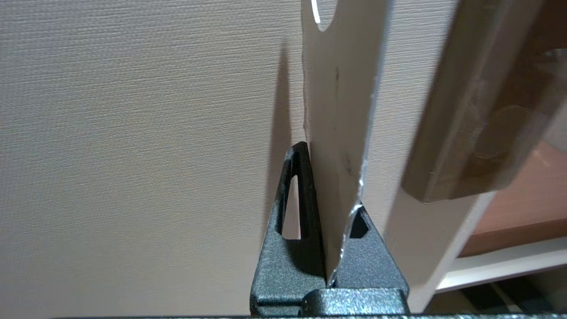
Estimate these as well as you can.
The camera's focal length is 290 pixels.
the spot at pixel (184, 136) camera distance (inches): 5.8
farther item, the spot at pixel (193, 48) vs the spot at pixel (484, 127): spot at pixel (484, 127)
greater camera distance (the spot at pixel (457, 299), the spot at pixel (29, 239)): spot at pixel (457, 299)
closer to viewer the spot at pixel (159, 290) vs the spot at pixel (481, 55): spot at pixel (481, 55)
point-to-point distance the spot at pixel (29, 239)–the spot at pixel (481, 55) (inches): 10.2
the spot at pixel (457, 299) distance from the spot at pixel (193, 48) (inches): 43.8
